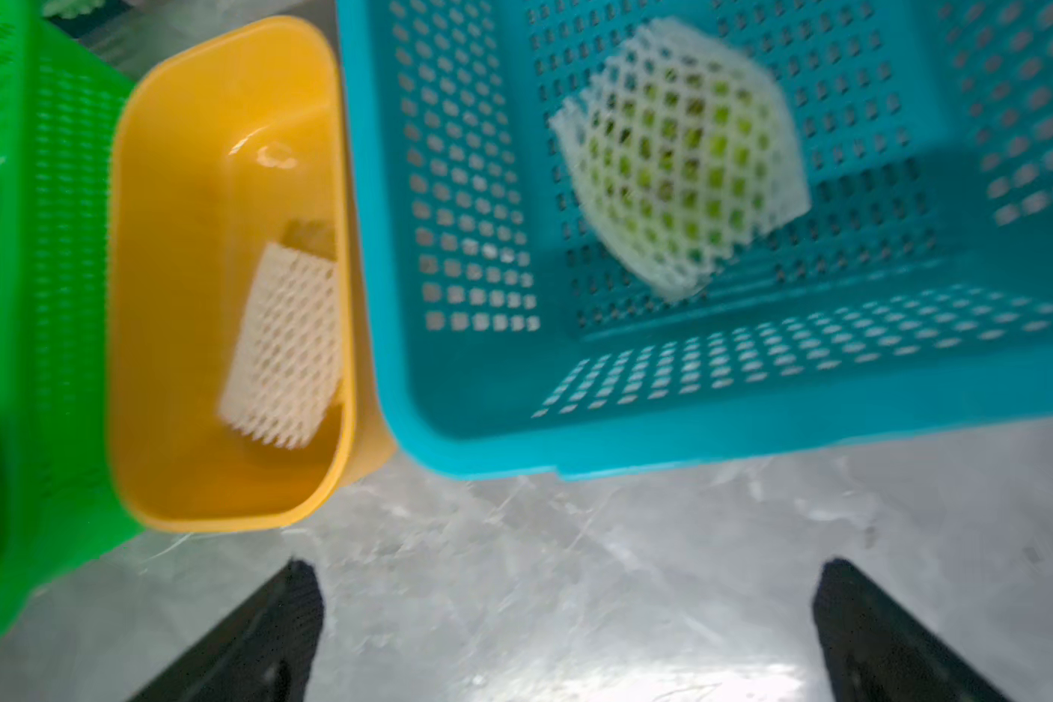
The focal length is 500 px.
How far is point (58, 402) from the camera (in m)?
0.270
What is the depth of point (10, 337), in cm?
25.3
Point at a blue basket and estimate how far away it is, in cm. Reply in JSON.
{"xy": [992, 22], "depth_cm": 19.2}
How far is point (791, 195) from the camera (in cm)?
17.9
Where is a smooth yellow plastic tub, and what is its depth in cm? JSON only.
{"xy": [228, 153], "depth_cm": 34.5}
